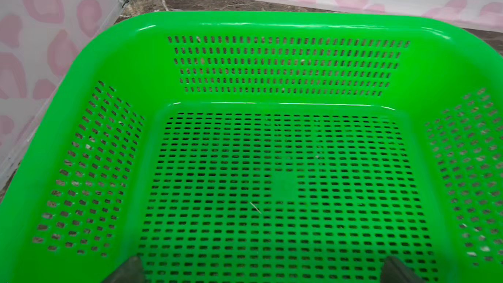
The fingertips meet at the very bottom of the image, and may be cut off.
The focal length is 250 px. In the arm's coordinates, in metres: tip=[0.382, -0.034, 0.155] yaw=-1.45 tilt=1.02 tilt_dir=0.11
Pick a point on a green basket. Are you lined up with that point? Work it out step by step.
Green basket: at (260, 150)
Spot straight below the gripper: (254, 282)
Error right in the picture ≈ 0.006 m
Error up in the picture ≈ 0.119 m
Picture right, in the arm's axes = (cos(yaw), sin(yaw)) = (cos(-1.45), sin(-1.45)) = (0.121, -0.993)
Picture up, in the arm's axes = (-sin(yaw), cos(yaw)) = (0.993, 0.121)
Move = error right * picture right + error up * picture up = 0.006 * (0.121, -0.993) + 0.119 * (0.993, 0.121) = (0.119, 0.008) m
Target = tip + move = (0.382, -0.034) + (0.119, 0.008) = (0.501, -0.026) m
Length of the move = sqrt(0.119^2 + 0.008^2) = 0.119 m
Lined up (within 0.02 m)? 0.119 >= 0.02, so no
